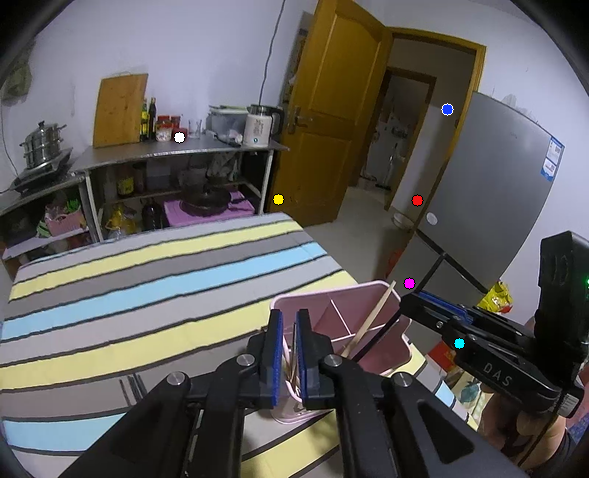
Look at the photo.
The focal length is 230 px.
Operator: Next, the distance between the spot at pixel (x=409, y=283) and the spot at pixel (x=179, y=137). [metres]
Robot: 1.53
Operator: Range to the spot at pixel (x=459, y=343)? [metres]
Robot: 0.10
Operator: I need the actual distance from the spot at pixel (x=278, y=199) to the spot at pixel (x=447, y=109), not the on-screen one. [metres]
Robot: 2.32
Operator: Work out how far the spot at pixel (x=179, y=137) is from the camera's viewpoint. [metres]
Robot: 1.07
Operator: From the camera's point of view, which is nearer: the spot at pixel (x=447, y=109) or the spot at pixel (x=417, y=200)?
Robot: spot at pixel (x=447, y=109)
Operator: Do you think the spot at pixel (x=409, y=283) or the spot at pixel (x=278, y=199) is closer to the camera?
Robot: spot at pixel (x=409, y=283)
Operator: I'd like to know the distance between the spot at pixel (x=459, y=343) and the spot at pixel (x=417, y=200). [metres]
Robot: 2.93
